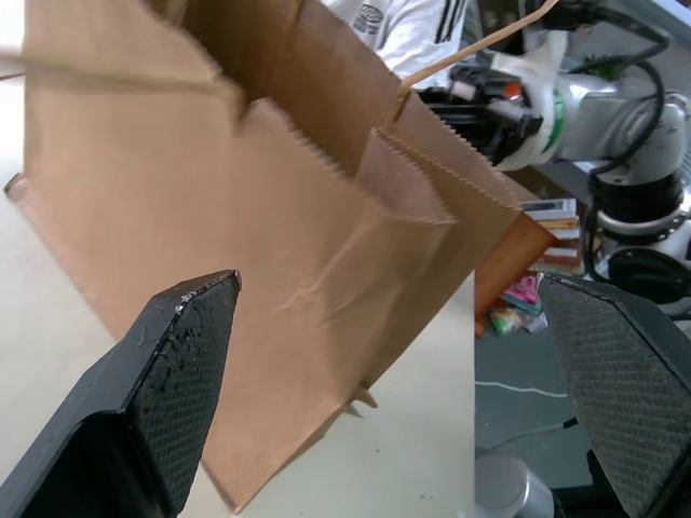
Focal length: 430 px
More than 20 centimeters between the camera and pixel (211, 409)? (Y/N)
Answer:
N
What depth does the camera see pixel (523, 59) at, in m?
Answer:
0.284 meters
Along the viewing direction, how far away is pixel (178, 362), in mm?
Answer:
68 millimeters
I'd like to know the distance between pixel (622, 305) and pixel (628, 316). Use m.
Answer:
0.003 meters
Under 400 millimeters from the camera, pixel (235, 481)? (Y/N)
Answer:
Y
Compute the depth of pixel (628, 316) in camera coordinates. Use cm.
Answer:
7.0 centimeters
